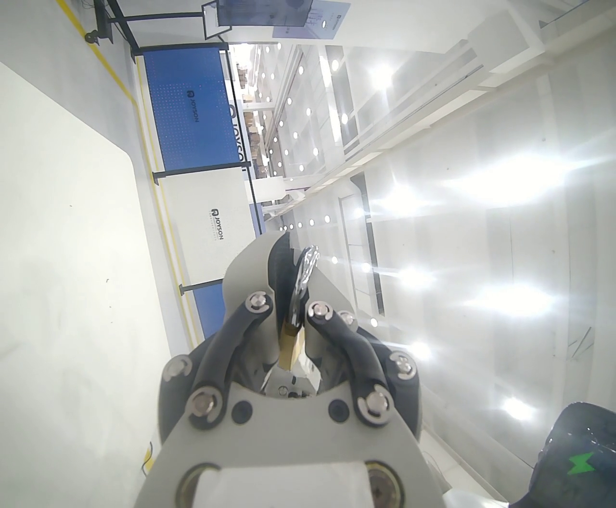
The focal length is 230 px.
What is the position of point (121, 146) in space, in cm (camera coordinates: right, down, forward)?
(-162.1, -96.9, 200.3)

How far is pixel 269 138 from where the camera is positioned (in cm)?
754.3

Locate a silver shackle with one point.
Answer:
(308,262)

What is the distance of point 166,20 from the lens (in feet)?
7.258

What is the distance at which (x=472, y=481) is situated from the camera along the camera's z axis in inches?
156.95

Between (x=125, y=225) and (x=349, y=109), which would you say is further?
(x=349, y=109)

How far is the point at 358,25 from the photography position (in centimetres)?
252.8

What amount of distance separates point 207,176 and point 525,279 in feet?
14.076

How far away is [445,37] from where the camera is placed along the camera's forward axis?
265.7cm

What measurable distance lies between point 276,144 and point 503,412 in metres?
8.537

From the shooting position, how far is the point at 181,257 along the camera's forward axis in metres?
2.906

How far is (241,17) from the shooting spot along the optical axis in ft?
6.313

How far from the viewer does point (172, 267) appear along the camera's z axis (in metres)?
2.862

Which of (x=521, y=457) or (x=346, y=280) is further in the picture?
(x=346, y=280)

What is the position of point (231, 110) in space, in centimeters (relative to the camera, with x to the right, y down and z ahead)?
(-86.2, -180.8, 285.6)

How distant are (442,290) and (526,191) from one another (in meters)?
2.035

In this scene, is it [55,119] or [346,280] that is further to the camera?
[346,280]

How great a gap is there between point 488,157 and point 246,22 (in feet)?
10.704
